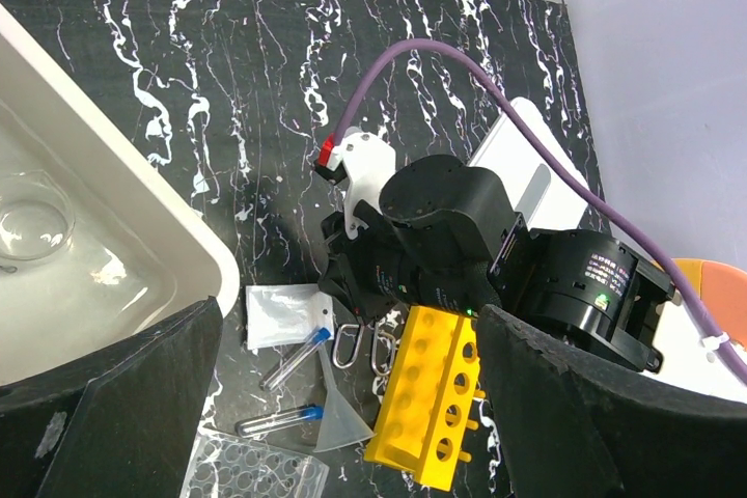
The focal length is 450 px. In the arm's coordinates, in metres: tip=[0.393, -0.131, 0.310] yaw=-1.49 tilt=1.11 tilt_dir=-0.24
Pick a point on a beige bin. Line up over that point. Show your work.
Beige bin: at (128, 171)
Spot straight below the gripper: (172, 311)
Error right in the image: about -0.055 m
Error up in the image: about 0.080 m
Image right, in the arm's axes = (cos(yaw), sin(yaw)) = (cos(-1.49), sin(-1.49)) = (0.081, -0.997)
Image up, in the arm's axes = (-sin(yaw), cos(yaw)) = (0.997, 0.081)
Move = error right * image right + error up * image up = -0.055 * (0.081, -0.997) + 0.080 * (0.997, 0.081) = (0.075, 0.061) m
New position = tip + move = (0.393, -0.131) + (0.075, 0.061) = (0.468, -0.070) m
Length of the move = sqrt(0.075^2 + 0.061^2) = 0.097 m
Lined up already (within 0.02 m)? 0.097 >= 0.02, so no
